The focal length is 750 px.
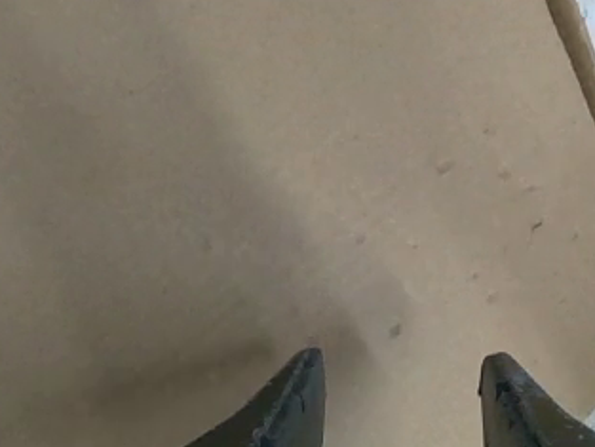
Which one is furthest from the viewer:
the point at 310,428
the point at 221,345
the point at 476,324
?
the point at 476,324

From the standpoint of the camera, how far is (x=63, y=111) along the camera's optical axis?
140mm

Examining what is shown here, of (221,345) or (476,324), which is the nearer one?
(221,345)

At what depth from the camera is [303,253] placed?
0.160 metres

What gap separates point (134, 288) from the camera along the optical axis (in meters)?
0.144

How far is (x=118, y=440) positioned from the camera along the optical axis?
0.468 feet

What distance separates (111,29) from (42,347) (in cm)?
5.9

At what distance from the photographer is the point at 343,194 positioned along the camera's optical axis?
165mm

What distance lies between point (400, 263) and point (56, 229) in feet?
0.243

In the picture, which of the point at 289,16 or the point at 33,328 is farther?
the point at 289,16

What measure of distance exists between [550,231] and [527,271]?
0.013 metres

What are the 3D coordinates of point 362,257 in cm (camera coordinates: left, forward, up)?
(-1.5, 16.7, -0.8)

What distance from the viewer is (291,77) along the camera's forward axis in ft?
0.526

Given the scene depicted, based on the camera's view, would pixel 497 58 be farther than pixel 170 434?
Yes

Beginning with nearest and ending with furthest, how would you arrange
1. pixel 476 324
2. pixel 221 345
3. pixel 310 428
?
pixel 310 428 < pixel 221 345 < pixel 476 324

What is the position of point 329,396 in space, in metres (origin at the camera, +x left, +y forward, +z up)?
(-0.007, 0.163, -0.038)

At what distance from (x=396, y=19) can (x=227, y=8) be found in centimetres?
4.1

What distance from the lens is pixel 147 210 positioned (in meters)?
0.146

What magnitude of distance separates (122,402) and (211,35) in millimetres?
73

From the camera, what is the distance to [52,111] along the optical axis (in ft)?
0.457

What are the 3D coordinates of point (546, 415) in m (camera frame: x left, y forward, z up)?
(-0.036, 0.104, -0.028)

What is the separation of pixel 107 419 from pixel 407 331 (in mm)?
69

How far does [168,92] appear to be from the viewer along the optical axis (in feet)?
0.488
